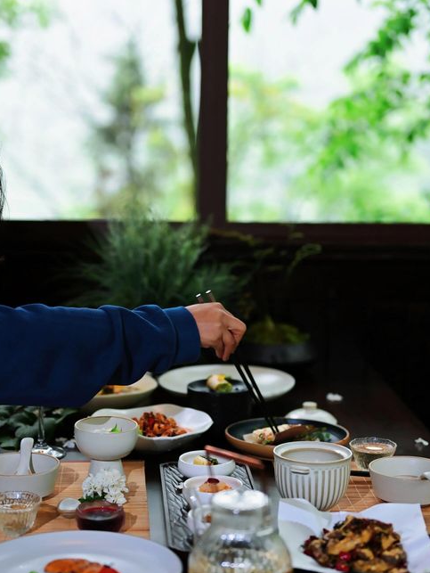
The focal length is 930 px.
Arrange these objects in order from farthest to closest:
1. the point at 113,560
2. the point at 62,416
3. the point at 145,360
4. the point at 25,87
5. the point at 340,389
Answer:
the point at 25,87 → the point at 340,389 → the point at 62,416 → the point at 145,360 → the point at 113,560

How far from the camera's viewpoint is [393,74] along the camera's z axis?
230 inches

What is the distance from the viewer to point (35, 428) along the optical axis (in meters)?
1.86

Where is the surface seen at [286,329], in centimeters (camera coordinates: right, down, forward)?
(20, 12, 268)

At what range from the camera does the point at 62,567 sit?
3.76 feet

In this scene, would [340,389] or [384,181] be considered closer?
[340,389]

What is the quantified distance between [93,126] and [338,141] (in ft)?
5.39

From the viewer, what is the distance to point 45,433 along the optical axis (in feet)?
6.09

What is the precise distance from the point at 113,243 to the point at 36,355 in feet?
4.57

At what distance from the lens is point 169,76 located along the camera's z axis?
6.00m

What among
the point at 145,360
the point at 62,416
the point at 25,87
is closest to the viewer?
the point at 145,360

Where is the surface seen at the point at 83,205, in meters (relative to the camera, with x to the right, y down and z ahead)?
(-0.90, -0.55, 6.33)

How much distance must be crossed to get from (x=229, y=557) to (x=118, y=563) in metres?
0.19

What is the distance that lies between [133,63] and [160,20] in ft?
1.41

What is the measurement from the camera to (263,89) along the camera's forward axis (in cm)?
634

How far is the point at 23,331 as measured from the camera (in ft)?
4.44

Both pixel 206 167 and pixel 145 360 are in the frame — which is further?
pixel 206 167

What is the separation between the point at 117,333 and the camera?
4.61 feet

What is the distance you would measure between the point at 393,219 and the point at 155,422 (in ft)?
16.4

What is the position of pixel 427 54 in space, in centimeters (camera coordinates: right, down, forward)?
(121, -131, 533)

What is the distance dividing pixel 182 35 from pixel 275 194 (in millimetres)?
1309

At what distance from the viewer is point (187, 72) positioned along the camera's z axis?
5.76m

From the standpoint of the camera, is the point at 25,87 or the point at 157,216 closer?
the point at 157,216
